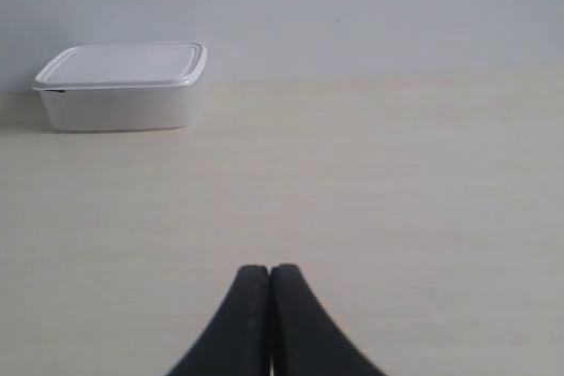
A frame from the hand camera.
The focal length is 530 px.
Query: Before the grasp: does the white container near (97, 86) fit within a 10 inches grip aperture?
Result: Yep.
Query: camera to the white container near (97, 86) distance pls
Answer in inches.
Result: It's about 23.4 inches away.
